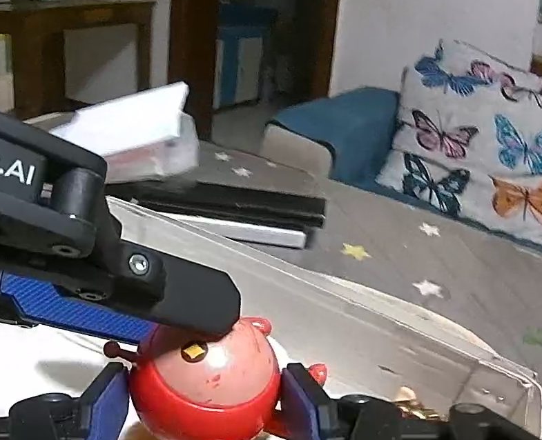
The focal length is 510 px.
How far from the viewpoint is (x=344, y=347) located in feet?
0.866

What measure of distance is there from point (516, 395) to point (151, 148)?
344mm

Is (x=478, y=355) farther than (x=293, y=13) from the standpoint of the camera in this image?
No

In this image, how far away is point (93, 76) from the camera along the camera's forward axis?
8.995 feet

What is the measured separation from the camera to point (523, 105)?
1417 mm

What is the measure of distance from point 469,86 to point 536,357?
1348mm

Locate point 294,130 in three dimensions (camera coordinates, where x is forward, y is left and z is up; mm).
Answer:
(1289, -62, 226)

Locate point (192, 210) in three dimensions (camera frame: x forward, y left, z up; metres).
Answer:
(0.436, 0.067, 0.009)

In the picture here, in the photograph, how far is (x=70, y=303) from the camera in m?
0.153

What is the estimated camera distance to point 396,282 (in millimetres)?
411

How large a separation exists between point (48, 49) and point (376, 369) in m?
2.917

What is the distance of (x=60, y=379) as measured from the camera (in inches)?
10.30

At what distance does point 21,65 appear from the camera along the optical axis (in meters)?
2.774

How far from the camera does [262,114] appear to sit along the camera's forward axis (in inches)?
135.62

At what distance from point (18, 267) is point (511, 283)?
433 mm

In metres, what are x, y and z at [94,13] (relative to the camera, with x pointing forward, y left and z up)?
(2.133, 0.782, 0.968)

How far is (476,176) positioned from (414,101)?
329 mm

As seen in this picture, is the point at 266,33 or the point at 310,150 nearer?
the point at 310,150

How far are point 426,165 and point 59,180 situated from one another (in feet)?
4.879

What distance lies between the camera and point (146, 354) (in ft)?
0.444

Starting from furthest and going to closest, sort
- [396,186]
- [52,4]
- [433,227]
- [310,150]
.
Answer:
1. [52,4]
2. [396,186]
3. [310,150]
4. [433,227]

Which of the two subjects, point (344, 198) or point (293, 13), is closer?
point (344, 198)

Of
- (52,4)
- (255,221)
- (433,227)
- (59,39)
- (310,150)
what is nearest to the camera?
(255,221)
